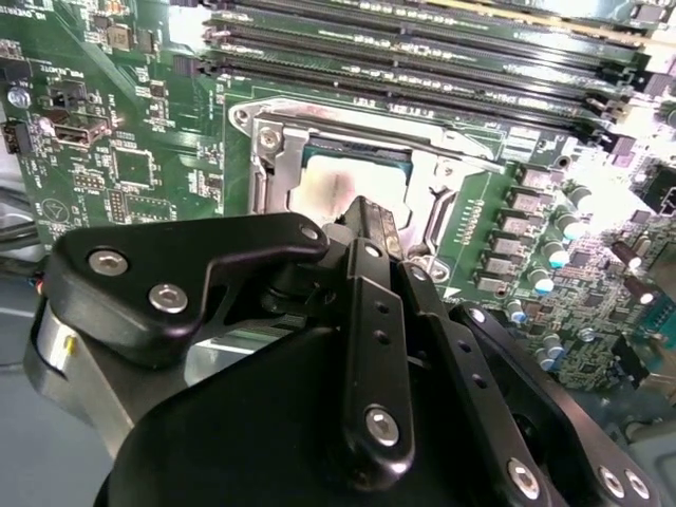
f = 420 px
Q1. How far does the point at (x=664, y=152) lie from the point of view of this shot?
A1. 15.9 cm, roughly.

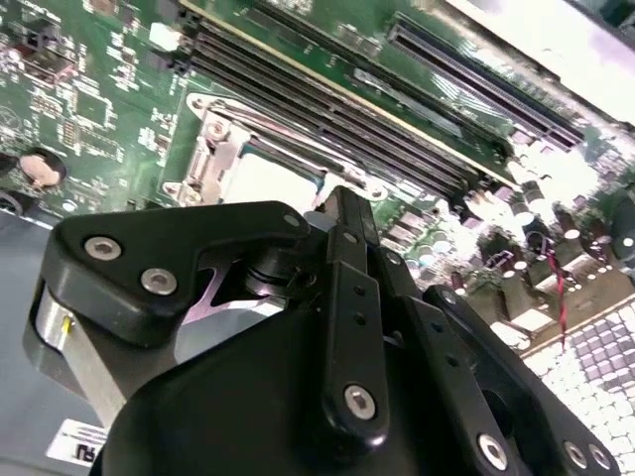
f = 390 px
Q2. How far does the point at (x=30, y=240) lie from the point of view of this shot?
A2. 22.7 cm, roughly.

